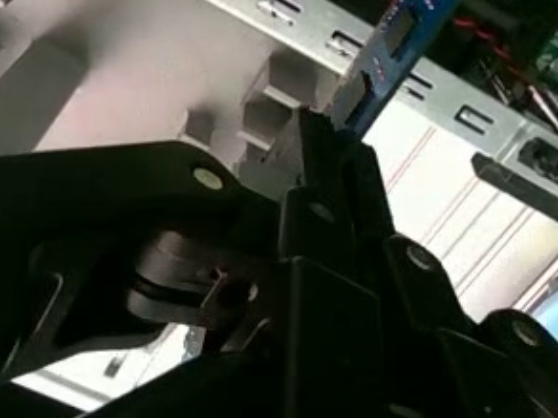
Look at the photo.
Question: Do you think the surface at (x=419, y=186) or the surface at (x=140, y=245) is closer to the camera?
Answer: the surface at (x=140, y=245)

Question: Need depth of the surface at (x=423, y=138) from the camera. I need it in cm.
Answer: 41.4 centimetres

Question: please estimate depth for the surface at (x=406, y=58)
I need it in cm.
Answer: 15.3 centimetres

